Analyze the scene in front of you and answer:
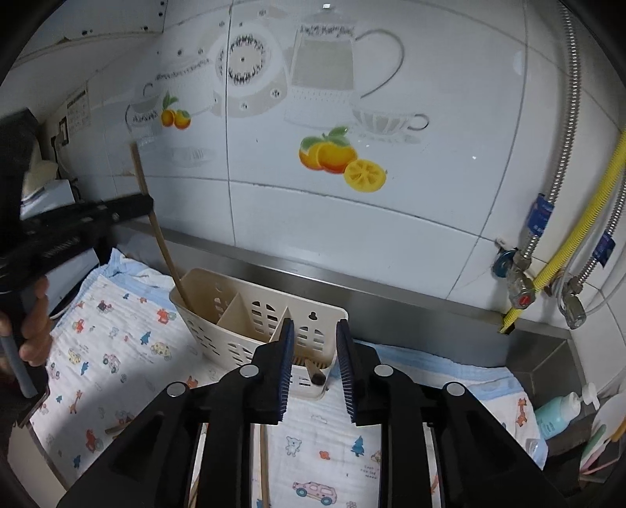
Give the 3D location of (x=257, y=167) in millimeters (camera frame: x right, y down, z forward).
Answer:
(-68, -122, 277)

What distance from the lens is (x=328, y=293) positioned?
0.333 m

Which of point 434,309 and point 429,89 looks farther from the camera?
point 434,309

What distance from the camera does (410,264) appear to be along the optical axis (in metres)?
0.297

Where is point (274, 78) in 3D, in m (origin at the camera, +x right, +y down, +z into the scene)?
(-0.041, -0.204, 0.201)

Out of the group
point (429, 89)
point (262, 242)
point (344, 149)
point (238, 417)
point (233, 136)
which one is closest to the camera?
point (238, 417)

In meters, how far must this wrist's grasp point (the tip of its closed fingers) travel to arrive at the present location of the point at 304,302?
0.128

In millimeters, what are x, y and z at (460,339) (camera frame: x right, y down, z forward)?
(233, 115, 314)

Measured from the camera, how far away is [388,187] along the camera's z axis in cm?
24.6

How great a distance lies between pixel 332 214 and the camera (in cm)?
28.8

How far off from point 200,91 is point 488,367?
2.102 ft

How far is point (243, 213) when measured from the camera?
326 mm

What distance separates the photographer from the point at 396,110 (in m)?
0.192

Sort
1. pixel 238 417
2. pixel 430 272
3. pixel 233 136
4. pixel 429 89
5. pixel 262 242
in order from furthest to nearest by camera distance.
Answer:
pixel 262 242 → pixel 430 272 → pixel 233 136 → pixel 429 89 → pixel 238 417

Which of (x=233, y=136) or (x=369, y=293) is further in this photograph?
(x=369, y=293)

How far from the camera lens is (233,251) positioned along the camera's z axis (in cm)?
35.9

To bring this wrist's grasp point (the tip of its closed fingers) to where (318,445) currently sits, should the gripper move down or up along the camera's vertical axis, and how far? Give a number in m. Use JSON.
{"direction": "down", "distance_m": 0.194}

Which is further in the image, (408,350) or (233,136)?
(408,350)

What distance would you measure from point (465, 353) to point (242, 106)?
0.487m

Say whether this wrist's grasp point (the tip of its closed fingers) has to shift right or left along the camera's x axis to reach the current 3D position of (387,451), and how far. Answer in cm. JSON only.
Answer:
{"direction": "right", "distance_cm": 1.9}

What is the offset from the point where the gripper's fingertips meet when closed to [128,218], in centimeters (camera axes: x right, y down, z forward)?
(-14.5, -7.4, 1.7)

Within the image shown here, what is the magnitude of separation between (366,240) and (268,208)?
0.133m

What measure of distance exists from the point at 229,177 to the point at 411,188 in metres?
0.231

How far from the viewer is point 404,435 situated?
5.0 centimetres

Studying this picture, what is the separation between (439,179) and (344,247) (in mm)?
149

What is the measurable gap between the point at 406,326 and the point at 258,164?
0.990 feet

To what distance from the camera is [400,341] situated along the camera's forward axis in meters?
0.352
